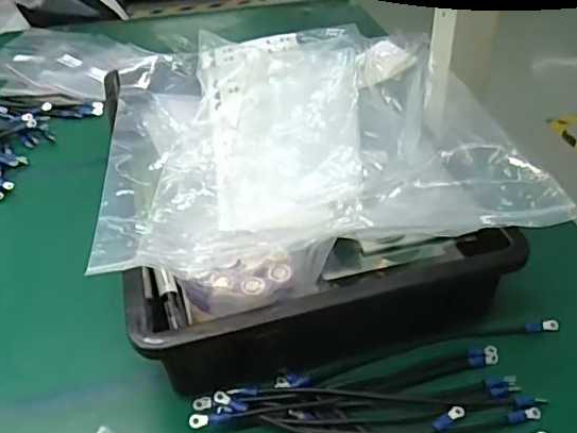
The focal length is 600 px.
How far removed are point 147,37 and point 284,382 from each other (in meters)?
0.689

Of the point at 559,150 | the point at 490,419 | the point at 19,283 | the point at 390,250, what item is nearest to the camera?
the point at 490,419

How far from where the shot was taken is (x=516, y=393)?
0.429 meters

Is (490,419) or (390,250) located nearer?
(490,419)

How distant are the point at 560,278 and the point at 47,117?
611mm

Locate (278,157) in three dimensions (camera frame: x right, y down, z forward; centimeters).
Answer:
(-0.8, -4.9, 51.0)

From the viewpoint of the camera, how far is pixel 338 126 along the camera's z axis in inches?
21.42

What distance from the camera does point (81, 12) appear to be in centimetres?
103.8

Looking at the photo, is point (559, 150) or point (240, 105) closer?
point (240, 105)

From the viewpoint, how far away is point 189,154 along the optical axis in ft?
1.642

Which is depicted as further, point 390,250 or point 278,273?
point 390,250

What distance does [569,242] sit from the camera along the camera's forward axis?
20.06 inches

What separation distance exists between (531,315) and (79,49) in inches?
30.38

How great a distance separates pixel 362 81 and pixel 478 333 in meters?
0.259

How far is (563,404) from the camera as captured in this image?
16.47 inches

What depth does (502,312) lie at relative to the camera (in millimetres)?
484

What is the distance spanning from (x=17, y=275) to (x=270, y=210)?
267 mm

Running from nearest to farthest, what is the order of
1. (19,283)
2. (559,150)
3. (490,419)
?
(490,419) → (19,283) → (559,150)

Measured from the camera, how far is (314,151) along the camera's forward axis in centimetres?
51.6

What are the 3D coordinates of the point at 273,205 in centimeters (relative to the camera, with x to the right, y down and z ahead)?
(-1.1, -0.8, 46.4)

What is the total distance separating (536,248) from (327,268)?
7.51 inches

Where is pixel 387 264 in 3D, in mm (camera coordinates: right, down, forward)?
(76, 37, 465)

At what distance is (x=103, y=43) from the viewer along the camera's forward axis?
3.126ft
